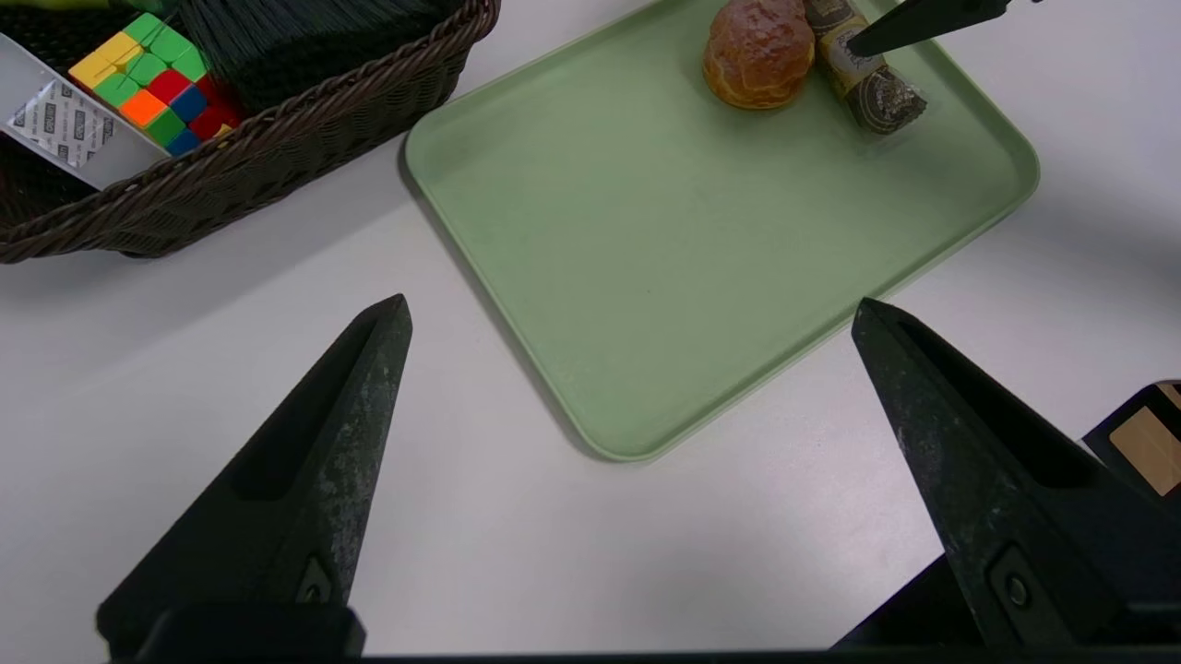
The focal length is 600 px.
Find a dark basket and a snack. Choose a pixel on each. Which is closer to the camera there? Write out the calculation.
Dark basket: pixel (145, 201), depth ≈ 28.2 cm
Snack: pixel (760, 49), depth ≈ 37.8 cm
Compare the depths: 28.2 < 37.8
Closer: dark basket
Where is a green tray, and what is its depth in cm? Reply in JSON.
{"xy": [678, 227], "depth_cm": 39.5}
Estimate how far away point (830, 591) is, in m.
0.34
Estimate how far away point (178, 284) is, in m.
0.37
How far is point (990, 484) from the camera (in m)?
0.08
